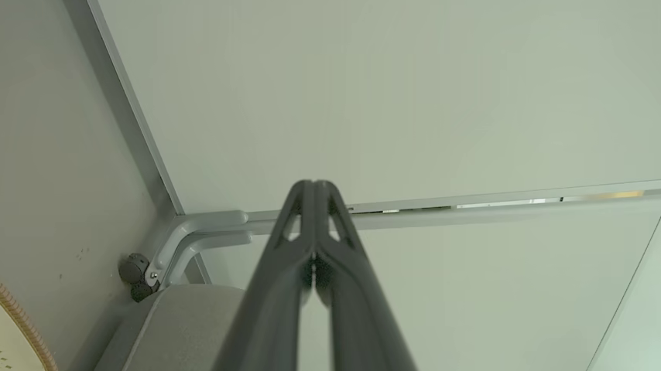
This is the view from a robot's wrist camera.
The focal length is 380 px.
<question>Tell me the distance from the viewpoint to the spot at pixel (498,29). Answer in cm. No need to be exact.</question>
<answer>53 centimetres.</answer>
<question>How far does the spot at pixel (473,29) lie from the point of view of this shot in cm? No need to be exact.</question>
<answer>52 centimetres.</answer>
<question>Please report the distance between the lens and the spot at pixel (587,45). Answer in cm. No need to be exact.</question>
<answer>53 centimetres.</answer>
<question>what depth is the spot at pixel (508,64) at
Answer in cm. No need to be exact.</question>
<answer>55 centimetres.</answer>
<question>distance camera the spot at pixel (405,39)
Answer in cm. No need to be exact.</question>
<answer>53 centimetres.</answer>
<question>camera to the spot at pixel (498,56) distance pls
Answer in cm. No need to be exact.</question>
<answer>54 centimetres.</answer>
